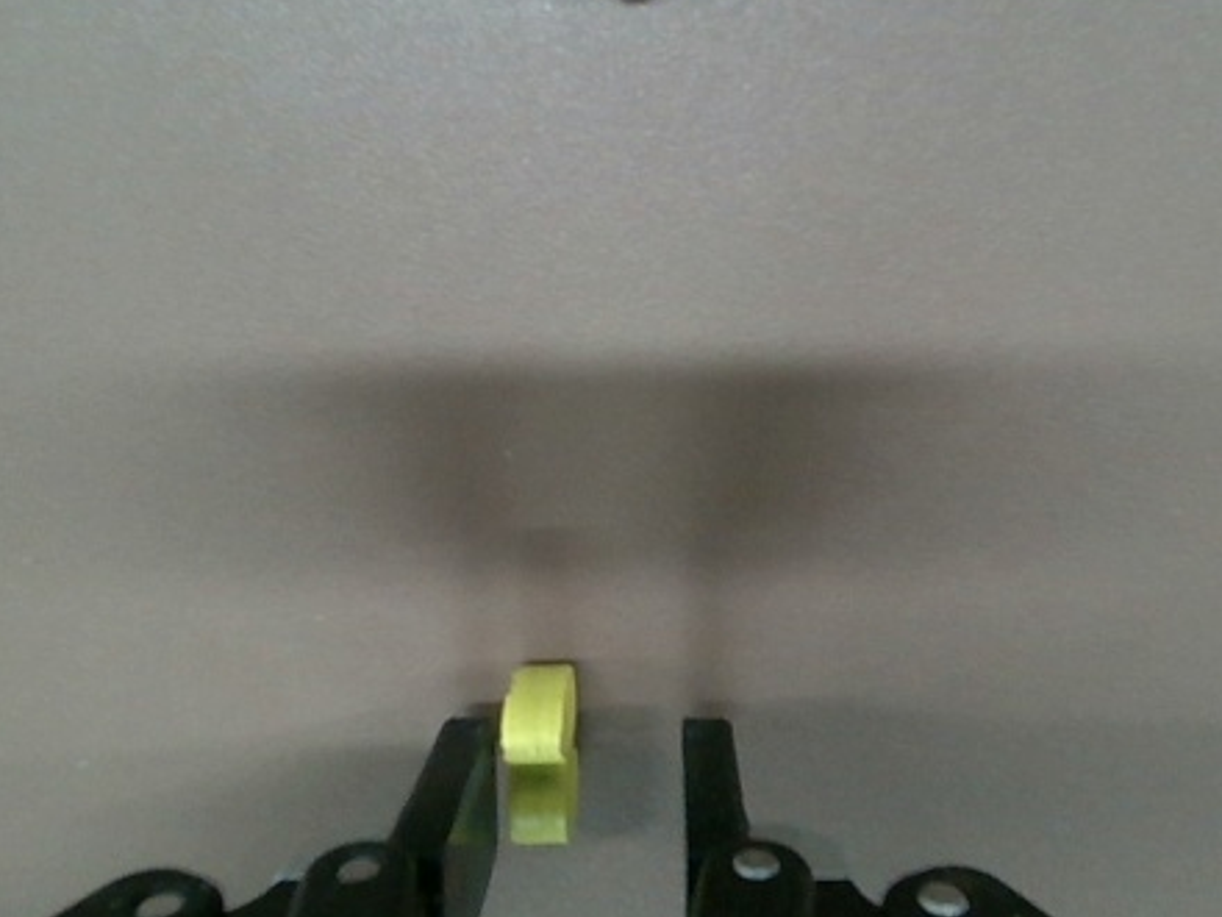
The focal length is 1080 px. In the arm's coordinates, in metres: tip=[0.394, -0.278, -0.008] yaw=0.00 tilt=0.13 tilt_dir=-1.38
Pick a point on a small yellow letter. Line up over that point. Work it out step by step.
Small yellow letter: at (542, 721)
Where the gripper would land: (585, 783)
Offset right in the picture ≈ -0.005 m
Offset up in the picture ≈ 0.016 m
Picture right, in the arm's axes = (cos(yaw), sin(yaw)) = (cos(0.00), sin(0.00)) = (1.000, 0.000)
Picture up, in the arm's axes = (-sin(yaw), cos(yaw)) = (0.000, 1.000)
Move = offset right * picture right + offset up * picture up = -0.005 * (1.000, 0.000) + 0.016 * (0.000, 1.000) = (-0.005, 0.016) m
New position = tip + move = (0.394, -0.278) + (-0.005, 0.016) = (0.389, -0.262) m
Distance to move = sqrt((-0.005)^2 + 0.016^2) = 0.017 m
Lined up before the move (within 0.02 m)? 0.017 < 0.02, so yes
